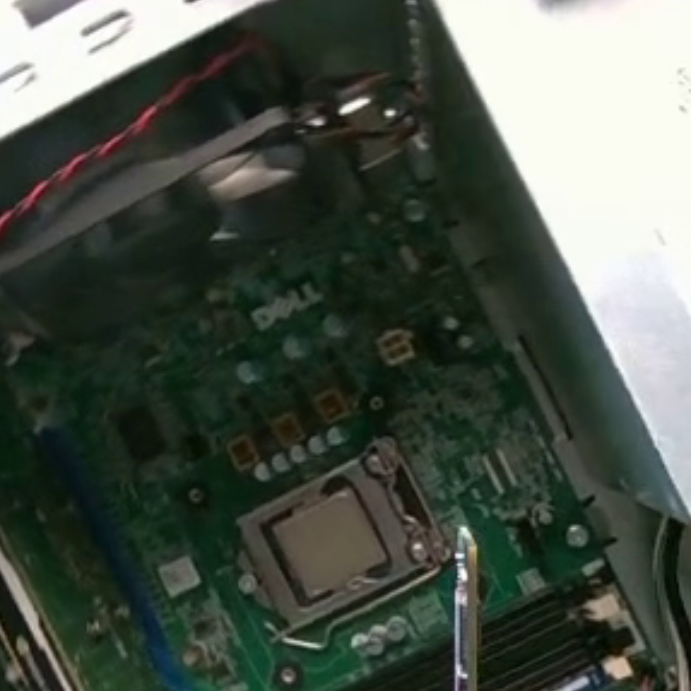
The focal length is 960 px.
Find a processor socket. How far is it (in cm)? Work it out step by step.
Position in the image: (352, 535)
Edges: (259, 579), (422, 497)
Apparent span = sqrt((422 - 259)^2 + (579 - 497)^2) = 182 px
Actual span ≈ 6.7 cm
Depth = focal length * actual span / apparent span = 960 * 6.7 / 182 = 35.3 cm
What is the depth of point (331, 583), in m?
0.347
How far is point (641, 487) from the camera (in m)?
0.253
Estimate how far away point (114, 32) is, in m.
0.191
